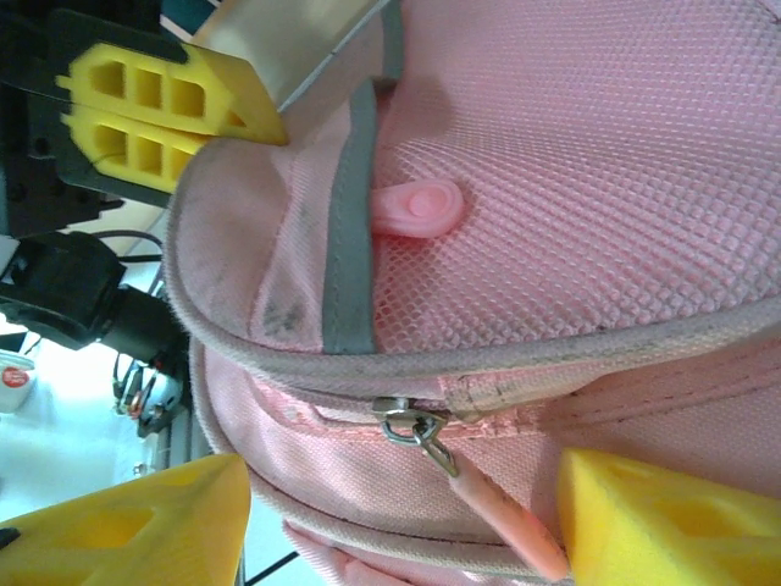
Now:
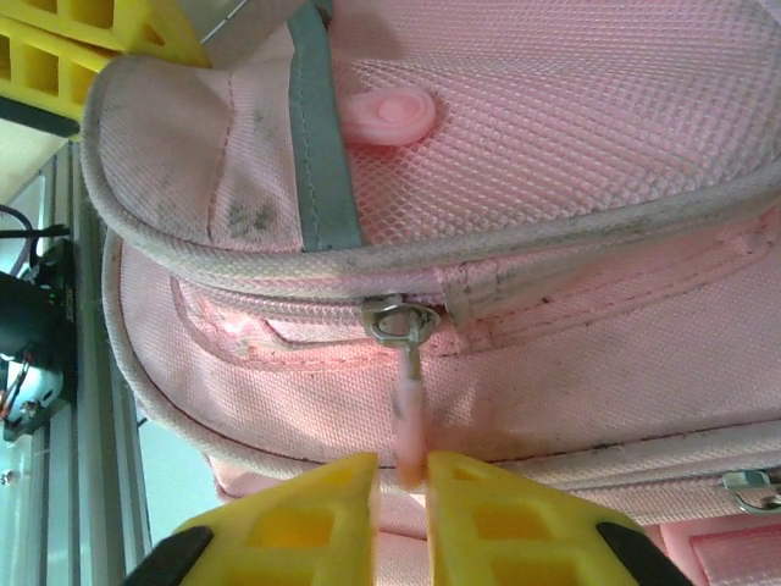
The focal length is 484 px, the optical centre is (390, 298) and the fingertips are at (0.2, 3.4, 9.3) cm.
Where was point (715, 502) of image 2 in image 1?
out of view
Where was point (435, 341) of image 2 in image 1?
[461, 424]
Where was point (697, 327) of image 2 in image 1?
[744, 435]
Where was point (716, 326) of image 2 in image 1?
[767, 437]
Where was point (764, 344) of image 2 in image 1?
out of view
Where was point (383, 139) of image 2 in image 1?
[412, 232]
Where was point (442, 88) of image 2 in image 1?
[472, 178]
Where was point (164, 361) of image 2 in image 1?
[231, 415]
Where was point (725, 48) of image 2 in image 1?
[779, 131]
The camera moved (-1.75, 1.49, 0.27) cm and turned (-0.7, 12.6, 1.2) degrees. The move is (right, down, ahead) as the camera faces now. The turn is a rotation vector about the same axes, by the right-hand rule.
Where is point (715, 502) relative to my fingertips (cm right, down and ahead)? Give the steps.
Same point in image 1: out of view, so can't triangulate
Depth by eye ≈ 9.3 cm
Right of the camera = (x - centre x) * depth / focal length = (715 - 390) * 9.3 / 484 = 6.2 cm
Down from the camera = (y - centre y) * depth / focal length = (502 - 298) * 9.3 / 484 = 3.9 cm
From the fingertips = (right, down, depth) - fingertips = (6.2, 3.9, 9.3) - (0.2, 3.4, 9.3) = (6.0, 0.5, 0.0) cm
Would the fingertips close on that exact spot? no
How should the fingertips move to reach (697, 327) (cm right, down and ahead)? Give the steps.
Same point in image 1: (744, 435)
Lens distortion: small
With the camera's turn undone = (744, 435) rotated by (0.7, -12.6, -1.2) degrees = (603, 407)
Parallax in x = 603 - 697 = -94 px
Pixels from centre = 603 - 390 = 213 px
Depth = (focal length * move right - pixels from centre * move ahead) / parallax = (484 * (-1.75) - 213 * 0.27) / (-94) = (-847 - 57.51) / (-94) = -904.51 / (-94) = 9.6 cm
Right of the camera = (x - centre x) * depth / focal length = (697 - 390) * 9.6 / 484 = 6.1 cm
Down from the camera = (y - centre y) * depth / focal length = (327 - 298) * 9.6 / 484 = 0.6 cm
From the fingertips = (right, down, depth) - fingertips = (6.1, 0.6, 9.6) - (0.2, 3.4, 9.3) = (5.9, -2.8, 0.3) cm
Would the fingertips close on that exact spot? no
